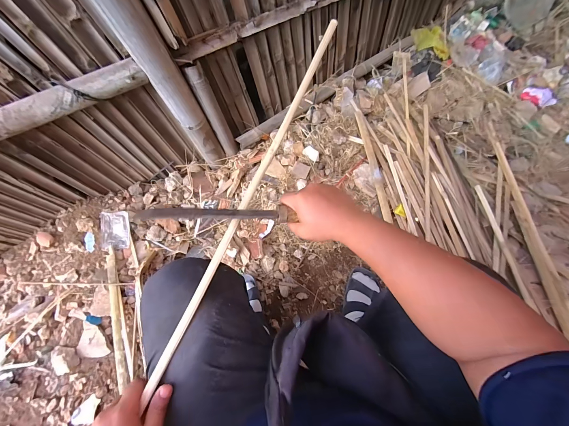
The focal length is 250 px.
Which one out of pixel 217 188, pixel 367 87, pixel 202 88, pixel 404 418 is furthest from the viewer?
pixel 367 87

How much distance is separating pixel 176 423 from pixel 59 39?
2.407ft

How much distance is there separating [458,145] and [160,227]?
3.415ft

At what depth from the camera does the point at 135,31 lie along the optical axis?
0.499m

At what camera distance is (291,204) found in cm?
39.3

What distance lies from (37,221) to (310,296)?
0.902 m

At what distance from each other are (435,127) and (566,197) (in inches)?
16.87

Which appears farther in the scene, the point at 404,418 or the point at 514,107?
the point at 514,107

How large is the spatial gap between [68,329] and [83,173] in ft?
1.562

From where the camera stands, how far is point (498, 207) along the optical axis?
0.723 metres

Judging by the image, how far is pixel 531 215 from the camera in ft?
2.358

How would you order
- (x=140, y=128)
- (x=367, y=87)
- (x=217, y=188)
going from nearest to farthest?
(x=140, y=128)
(x=217, y=188)
(x=367, y=87)

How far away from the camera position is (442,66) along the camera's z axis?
3.250 feet

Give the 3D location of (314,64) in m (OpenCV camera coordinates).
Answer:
(0.058, -0.288, 0.481)

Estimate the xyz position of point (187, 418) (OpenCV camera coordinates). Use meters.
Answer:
(-0.132, 0.279, 0.338)

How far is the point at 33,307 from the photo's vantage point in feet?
2.484

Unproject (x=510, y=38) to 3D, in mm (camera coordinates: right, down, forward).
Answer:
(917, -709, 1007)

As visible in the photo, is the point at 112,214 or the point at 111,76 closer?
the point at 111,76

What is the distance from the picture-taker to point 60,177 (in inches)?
29.16

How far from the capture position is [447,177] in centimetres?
77.1

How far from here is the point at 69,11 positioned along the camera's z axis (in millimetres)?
483

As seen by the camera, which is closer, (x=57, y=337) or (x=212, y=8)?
(x=212, y=8)

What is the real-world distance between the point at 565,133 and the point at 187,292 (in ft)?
4.087
